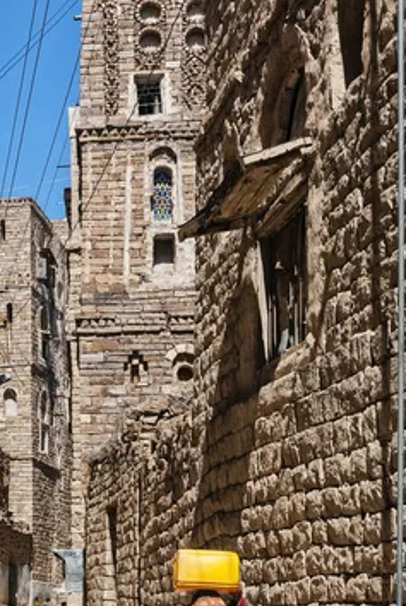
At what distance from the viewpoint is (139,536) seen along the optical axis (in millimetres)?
14102

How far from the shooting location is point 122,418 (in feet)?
54.8

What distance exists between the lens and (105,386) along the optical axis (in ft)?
84.3

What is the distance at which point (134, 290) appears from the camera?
87.6ft

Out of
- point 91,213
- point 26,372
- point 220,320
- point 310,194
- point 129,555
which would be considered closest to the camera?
point 310,194

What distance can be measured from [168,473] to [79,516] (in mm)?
14045

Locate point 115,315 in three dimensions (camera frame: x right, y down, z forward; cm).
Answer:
(-187, 27, 2628)

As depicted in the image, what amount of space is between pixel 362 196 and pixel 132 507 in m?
8.96

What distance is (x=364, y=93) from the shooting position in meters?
6.58

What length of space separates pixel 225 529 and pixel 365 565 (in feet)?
10.7

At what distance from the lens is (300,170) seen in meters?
7.67

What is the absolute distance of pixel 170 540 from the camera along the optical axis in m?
11.8

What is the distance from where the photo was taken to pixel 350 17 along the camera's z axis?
23.7 feet

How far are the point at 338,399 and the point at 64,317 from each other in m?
48.3

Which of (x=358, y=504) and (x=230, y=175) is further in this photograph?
(x=230, y=175)

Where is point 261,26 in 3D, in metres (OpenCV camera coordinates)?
(0.41, -1.93, 8.72)

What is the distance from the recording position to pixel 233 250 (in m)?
9.51

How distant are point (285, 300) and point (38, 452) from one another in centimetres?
3836

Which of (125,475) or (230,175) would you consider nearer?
(230,175)

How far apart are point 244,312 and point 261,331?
366 millimetres

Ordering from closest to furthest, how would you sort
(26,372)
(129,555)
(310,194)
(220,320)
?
(310,194) → (220,320) → (129,555) → (26,372)

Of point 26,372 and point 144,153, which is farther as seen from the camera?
point 26,372

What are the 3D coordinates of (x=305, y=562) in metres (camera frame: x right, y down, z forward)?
(0.59, 1.50, 7.08)
